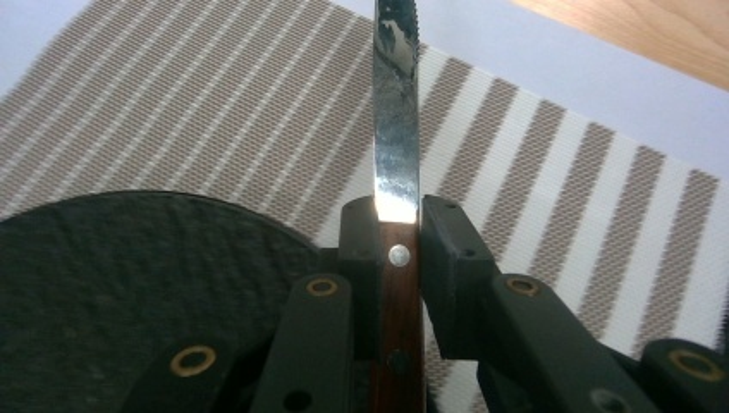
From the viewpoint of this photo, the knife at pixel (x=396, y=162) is 0.097 meters away.
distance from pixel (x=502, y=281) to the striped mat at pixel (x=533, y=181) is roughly 0.095 meters
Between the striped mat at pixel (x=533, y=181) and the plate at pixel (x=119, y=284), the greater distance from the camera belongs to the striped mat.
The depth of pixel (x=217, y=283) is 0.126 meters.
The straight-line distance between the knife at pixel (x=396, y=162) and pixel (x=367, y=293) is 0.037 meters.
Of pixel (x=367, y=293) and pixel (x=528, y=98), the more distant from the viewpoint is pixel (x=528, y=98).
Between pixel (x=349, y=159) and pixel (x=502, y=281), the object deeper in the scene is pixel (x=349, y=159).
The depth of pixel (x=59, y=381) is 0.121 meters.
